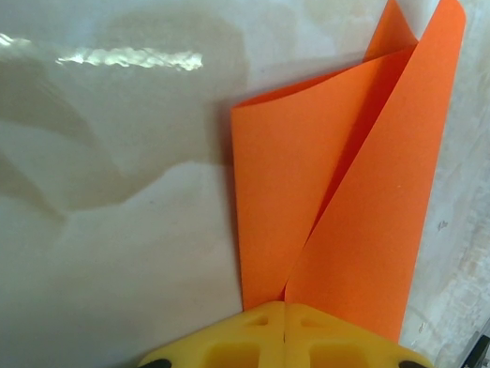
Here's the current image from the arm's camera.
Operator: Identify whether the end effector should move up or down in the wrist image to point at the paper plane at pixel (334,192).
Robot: up
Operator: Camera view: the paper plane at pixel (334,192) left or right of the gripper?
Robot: right
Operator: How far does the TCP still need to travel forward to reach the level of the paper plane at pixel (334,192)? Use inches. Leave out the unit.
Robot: 0.5
